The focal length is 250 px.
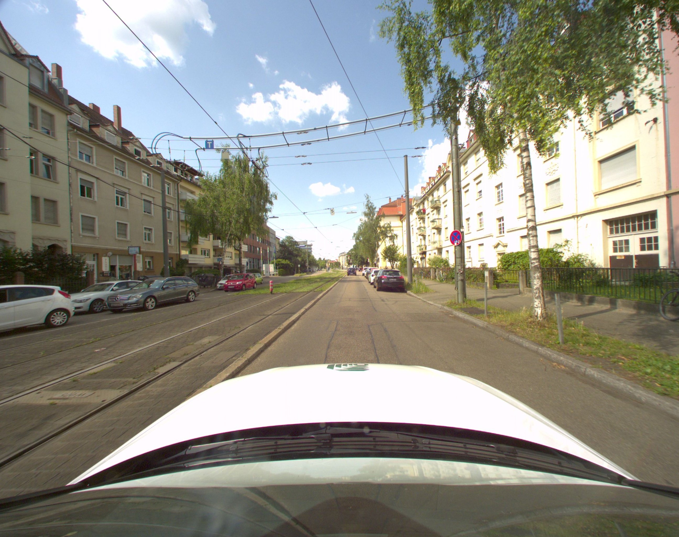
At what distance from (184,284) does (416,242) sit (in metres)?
48.1

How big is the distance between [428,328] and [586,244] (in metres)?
14.5

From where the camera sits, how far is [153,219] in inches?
1188

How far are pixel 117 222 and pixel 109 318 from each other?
23464mm

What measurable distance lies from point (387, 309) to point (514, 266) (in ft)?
41.8

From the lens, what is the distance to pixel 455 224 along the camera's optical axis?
33.1 meters

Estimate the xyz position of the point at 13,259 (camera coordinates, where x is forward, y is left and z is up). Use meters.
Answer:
(13.26, 17.28, 0.39)

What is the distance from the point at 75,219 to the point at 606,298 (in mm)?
34074

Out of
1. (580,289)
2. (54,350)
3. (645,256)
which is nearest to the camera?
(54,350)

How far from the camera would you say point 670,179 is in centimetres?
1054

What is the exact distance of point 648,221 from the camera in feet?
38.2

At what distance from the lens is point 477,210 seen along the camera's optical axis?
27.2 m

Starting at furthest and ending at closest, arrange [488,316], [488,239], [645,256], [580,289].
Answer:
1. [488,239]
2. [645,256]
3. [580,289]
4. [488,316]

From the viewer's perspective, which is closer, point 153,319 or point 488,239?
point 153,319

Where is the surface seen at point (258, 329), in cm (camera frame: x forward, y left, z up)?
(634, 213, -155)

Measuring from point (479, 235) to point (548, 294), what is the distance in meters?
18.9

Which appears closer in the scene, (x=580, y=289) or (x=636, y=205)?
(x=580, y=289)

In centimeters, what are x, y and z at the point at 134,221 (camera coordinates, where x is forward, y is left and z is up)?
(2751, 2267, 485)

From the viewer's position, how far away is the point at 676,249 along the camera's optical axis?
10429 mm

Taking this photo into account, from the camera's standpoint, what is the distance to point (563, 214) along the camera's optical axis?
16.0 metres

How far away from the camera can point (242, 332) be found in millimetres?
6333

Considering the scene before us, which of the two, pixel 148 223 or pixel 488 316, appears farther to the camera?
pixel 148 223

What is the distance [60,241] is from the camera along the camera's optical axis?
803 inches
